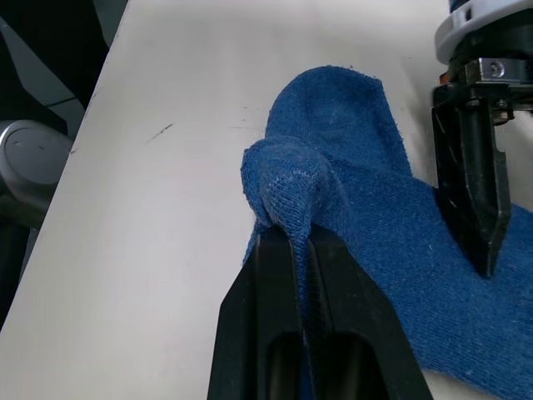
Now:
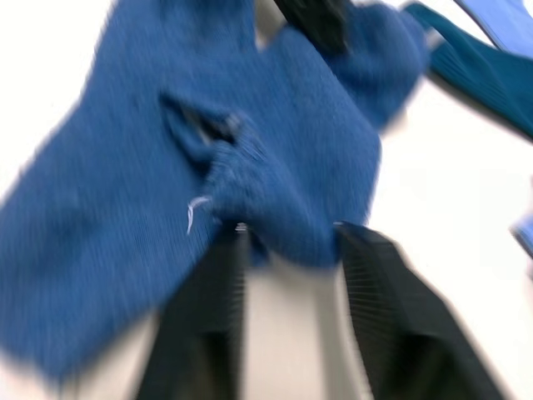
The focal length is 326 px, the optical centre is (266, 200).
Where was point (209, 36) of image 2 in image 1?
[354, 135]
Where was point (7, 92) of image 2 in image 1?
[213, 215]
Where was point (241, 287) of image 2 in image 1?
on the gripper
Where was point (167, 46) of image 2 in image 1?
[324, 152]
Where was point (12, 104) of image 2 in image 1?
[219, 226]
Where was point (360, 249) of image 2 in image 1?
on the gripper
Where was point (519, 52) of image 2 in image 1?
out of view
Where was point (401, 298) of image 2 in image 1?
on the gripper
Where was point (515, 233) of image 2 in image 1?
out of view
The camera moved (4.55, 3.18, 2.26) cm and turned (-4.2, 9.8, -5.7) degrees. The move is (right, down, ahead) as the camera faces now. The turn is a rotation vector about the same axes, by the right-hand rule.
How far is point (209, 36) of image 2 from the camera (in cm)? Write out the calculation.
Match in image 1: (354, 135)
Lens distortion: small
Corrected for the turn = (354, 135) rotated by (4.2, -9.8, 5.7) degrees = (304, 119)
Disparity in x = 304 - 209 = 95 px
Pixels from centre = 304 - 266 = 38 px
Depth = (focal length × move right - pixels from centre × move ahead) / disparity = (326 × 4.55 - 38 × 2.26) / 95 = (1483.3 - 85.88) / 95 = 1397.42 / 95 = 14.7 cm
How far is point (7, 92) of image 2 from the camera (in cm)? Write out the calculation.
Match in image 1: (213, 215)
Lens distortion: small
Corrected for the turn = (213, 215) rotated by (4.2, -9.8, 5.7) degrees = (154, 183)
Disparity in x = 154 - 7 = 147 px
Pixels from centre = 154 - 266 = -112 px
Depth = (focal length × move right - pixels from centre × move ahead) / disparity = (326 × 4.55 - (-112) × 2.26) / 147 = (1483.3 - (-253.12)) / 147 = 1736.42 / 147 = 11.8 cm
